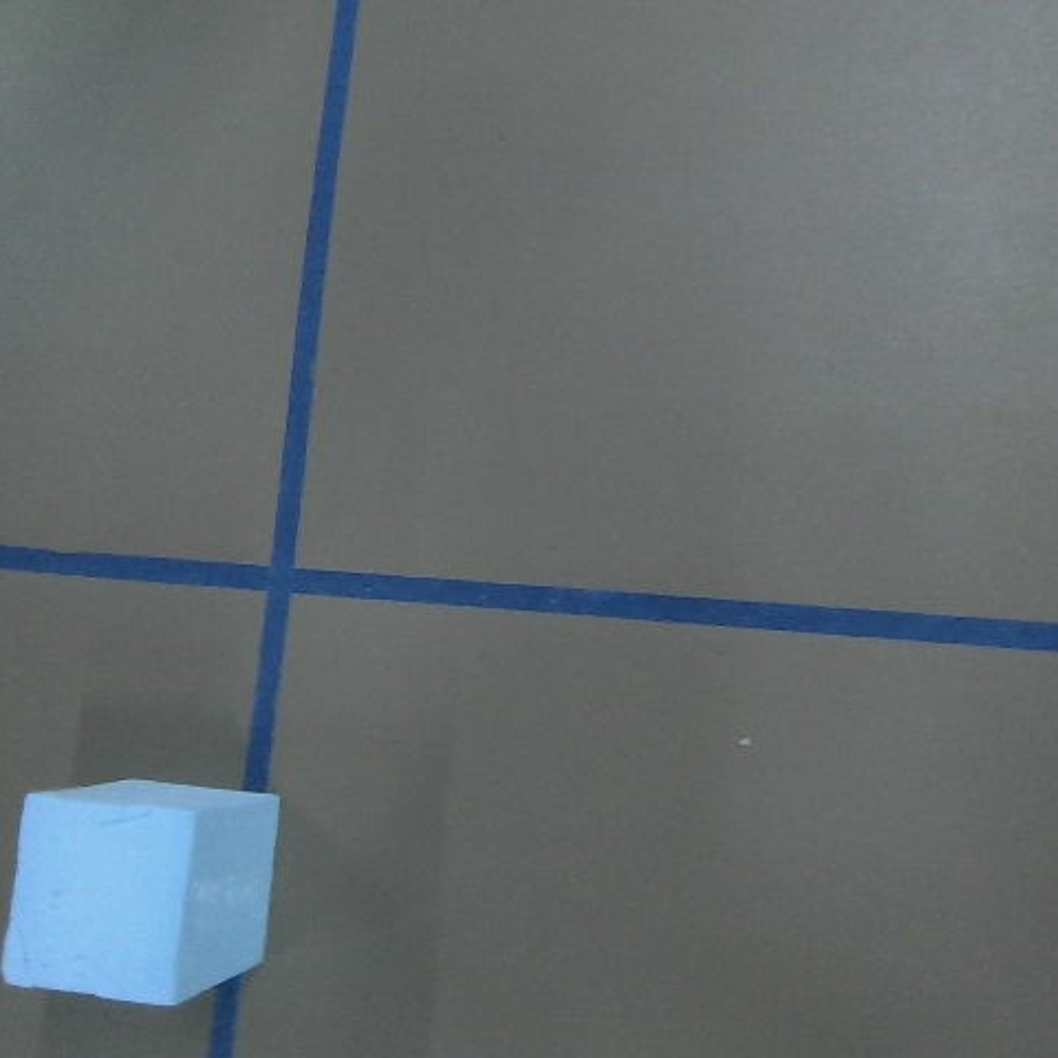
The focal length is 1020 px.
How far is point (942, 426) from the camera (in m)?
0.36
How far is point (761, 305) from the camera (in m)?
0.38
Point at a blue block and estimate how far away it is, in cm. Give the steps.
Location: (139, 902)
Edges: (16, 877), (268, 905)
Span in pixels = √((268 - 16)² + (905 - 877)²) = 254 px
Physical span ≈ 8.2 cm
Depth = focal length · physical span / span in pixels = 1020 · 8.2 / 254 = 32.9 cm
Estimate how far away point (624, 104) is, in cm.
40.3
